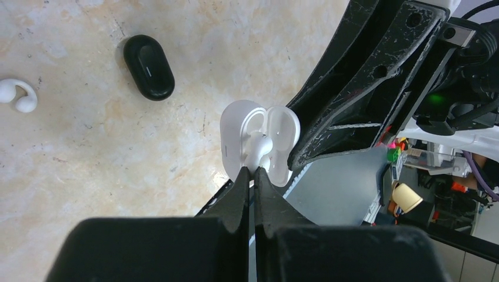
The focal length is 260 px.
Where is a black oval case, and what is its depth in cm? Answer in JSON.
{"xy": [146, 61], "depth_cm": 24.8}
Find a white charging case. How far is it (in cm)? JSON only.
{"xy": [246, 118], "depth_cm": 14.9}
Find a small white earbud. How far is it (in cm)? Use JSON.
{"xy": [26, 103], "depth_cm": 20.6}
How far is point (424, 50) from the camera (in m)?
0.16
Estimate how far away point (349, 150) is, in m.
0.19
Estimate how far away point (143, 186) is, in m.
0.29
